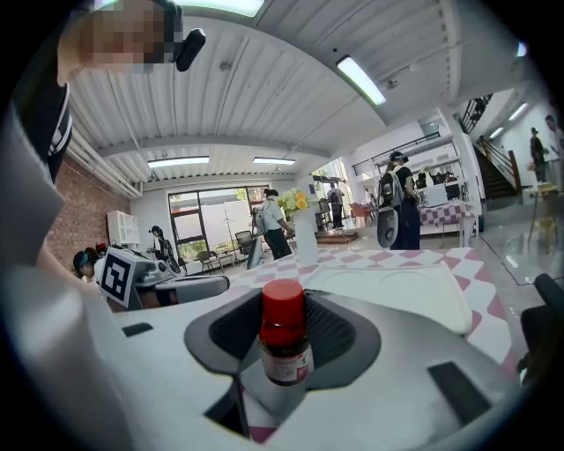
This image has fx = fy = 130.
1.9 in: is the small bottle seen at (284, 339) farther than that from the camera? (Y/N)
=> Y.
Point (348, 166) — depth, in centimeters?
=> 539.9 cm.
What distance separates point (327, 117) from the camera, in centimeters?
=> 234.1 cm.
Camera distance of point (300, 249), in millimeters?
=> 580 mm.
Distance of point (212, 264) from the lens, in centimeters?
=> 347.1 cm.
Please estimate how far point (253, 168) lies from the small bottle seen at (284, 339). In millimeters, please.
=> 4654 mm.
